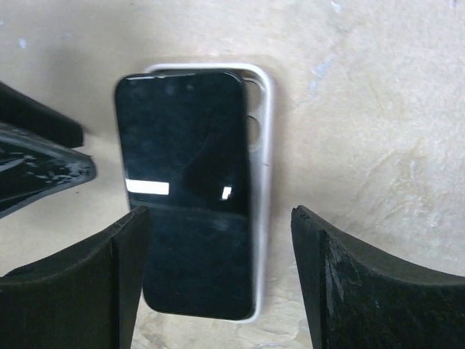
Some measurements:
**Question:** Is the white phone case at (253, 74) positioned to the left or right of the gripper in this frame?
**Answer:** right

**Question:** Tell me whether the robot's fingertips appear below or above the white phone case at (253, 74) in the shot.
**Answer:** below

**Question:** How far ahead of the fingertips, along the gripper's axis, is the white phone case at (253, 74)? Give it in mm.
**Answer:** approx. 61 mm

